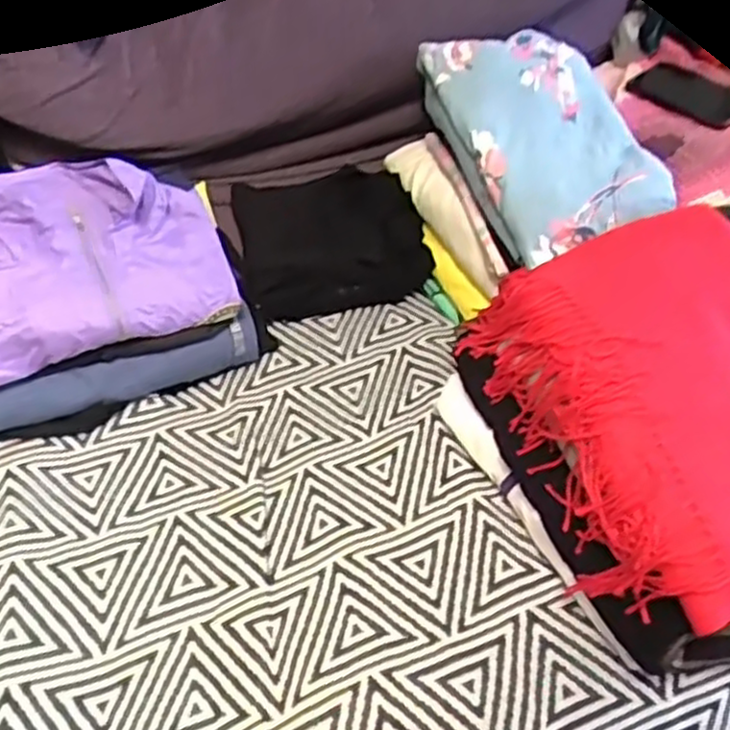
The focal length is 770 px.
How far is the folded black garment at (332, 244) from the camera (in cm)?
94.8
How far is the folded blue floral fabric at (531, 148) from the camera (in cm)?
79.4
